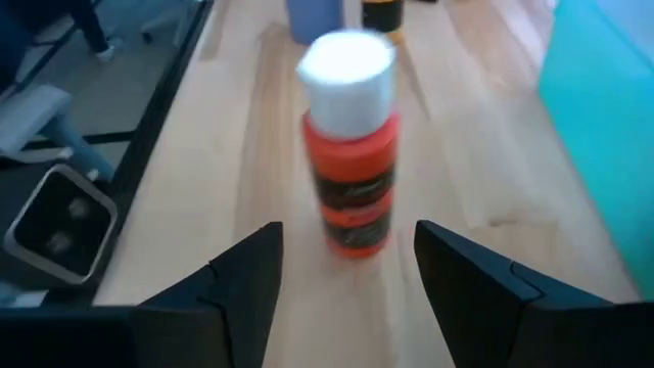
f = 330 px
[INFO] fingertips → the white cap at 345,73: 2 inches
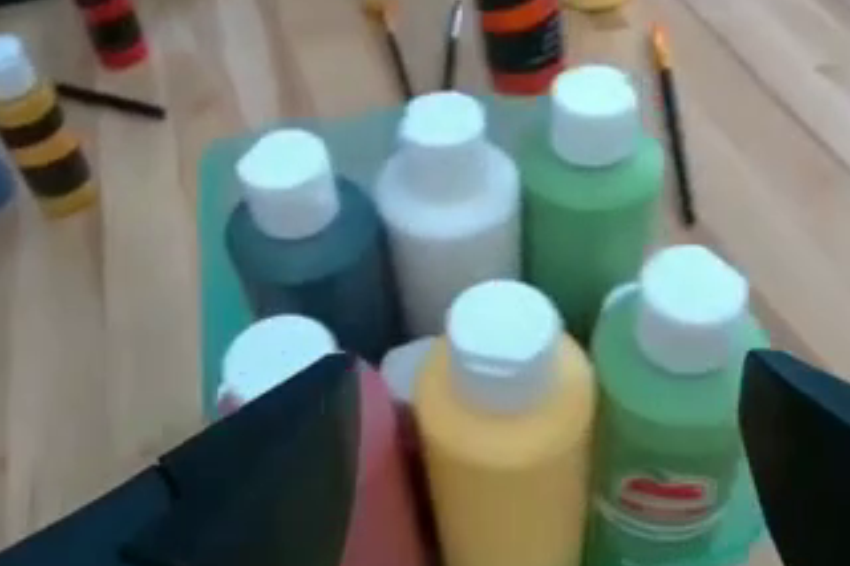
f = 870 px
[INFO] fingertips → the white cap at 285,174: 7 inches
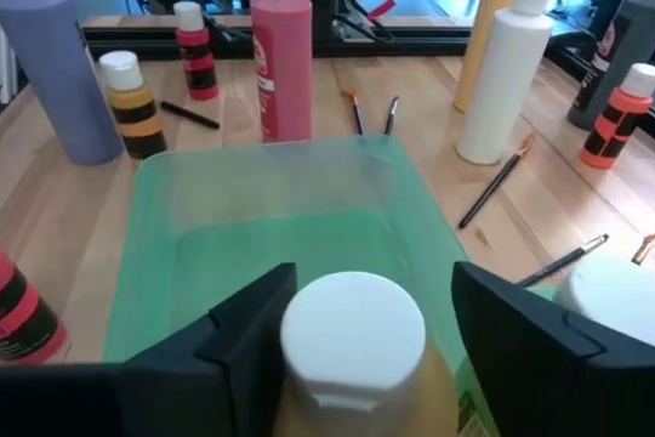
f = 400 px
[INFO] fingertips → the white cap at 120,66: 12 inches
